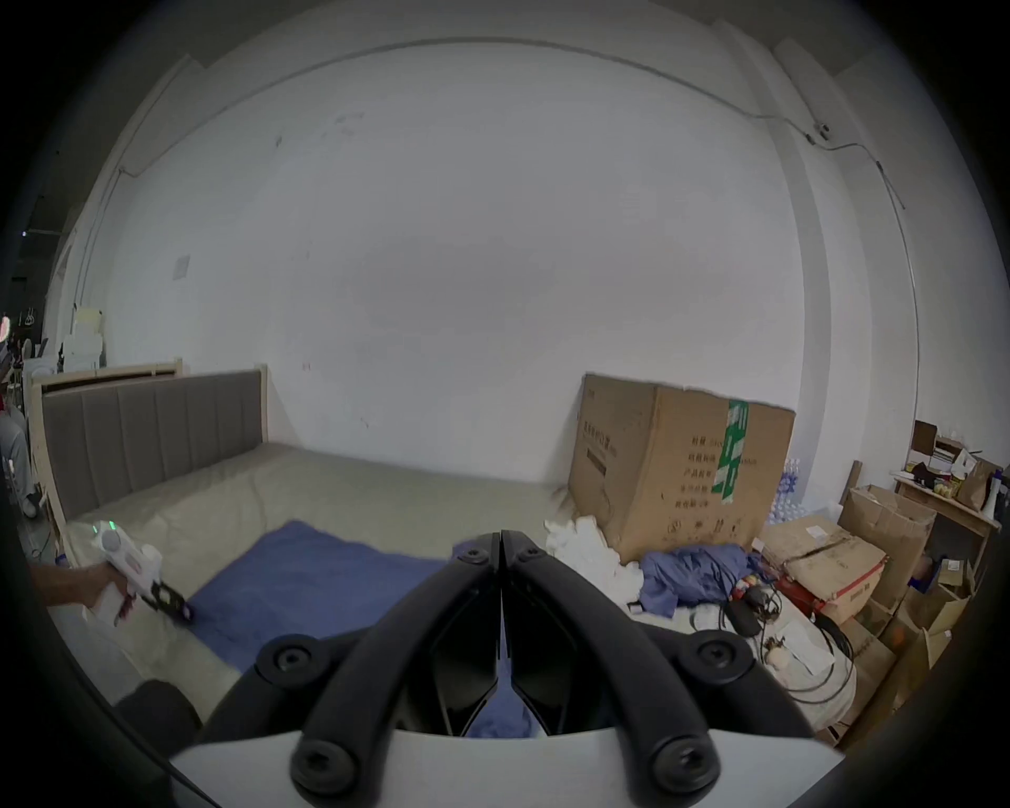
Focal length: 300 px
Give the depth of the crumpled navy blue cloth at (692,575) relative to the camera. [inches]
Approx. 21.3 in.

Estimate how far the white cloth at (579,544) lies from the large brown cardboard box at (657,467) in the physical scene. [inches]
Approx. 11.4 in.

